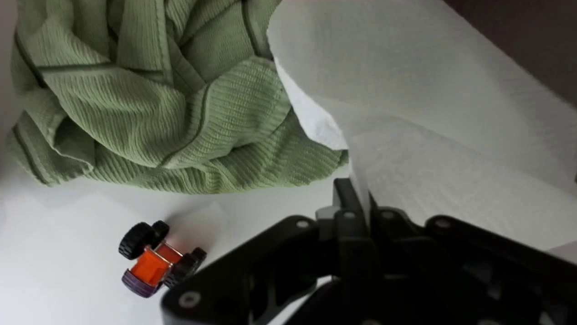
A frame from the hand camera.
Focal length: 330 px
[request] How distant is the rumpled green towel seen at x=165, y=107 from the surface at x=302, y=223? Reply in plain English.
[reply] My estimate is 170 mm.
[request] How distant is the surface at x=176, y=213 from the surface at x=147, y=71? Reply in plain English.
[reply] My estimate is 126 mm.
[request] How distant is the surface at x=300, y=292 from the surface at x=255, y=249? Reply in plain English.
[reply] My estimate is 28 mm.
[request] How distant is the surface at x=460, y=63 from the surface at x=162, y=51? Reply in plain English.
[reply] My estimate is 227 mm.
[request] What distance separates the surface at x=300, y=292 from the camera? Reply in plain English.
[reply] 120 mm from the camera.
